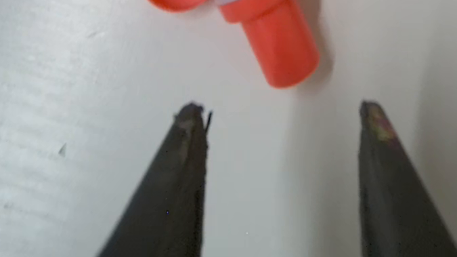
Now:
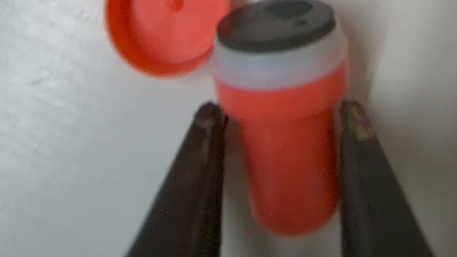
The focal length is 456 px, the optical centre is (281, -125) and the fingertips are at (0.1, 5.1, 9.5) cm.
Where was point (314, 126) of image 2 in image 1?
[283, 9]
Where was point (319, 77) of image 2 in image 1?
out of view
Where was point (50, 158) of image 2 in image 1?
[107, 85]
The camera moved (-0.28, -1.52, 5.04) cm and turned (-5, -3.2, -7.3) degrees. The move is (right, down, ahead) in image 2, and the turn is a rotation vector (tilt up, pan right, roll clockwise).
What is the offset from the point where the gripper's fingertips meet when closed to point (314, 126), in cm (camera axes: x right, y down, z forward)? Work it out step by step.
In image 1: (283, 9)
Lens distortion: small
With the camera's turn undone = (283, 9) rotated by (5, 3.2, 7.3) degrees = (294, -32)
Shift in y = -32 − 126 = -158 px
Pixels from centre = -32 − (-125) = 93 px
Depth = (focal length × move down − pixels from centre × move ahead) / shift = (456 × (-1.52) − 93 × 5.04) / (-158) = (-693.12 − 468.72) / (-158) = -1161.84 / (-158) = 7.4 cm
Right of the camera ≈ 0.5 cm
Down from the camera ≈ 3.8 cm
Offset = (right, down, depth) − fingertips = (0.5, 3.8, 7.4) − (0.1, 5.1, 9.5) = (0.4, -1.3, -2.1) cm
Is that point where the fingertips would close? no
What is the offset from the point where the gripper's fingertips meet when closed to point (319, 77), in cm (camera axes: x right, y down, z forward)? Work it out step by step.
In image 1: out of view, so can't triangulate
Estimated depth ≈ 7.8 cm
Right of the camera ≈ 0.6 cm
Down from the camera ≈ 3.2 cm
Offset = (right, down, depth) − fingertips = (0.6, 3.2, 7.8) − (0.1, 5.1, 9.5) = (0.5, -1.9, -1.7) cm
Is that point where the fingertips would close? no
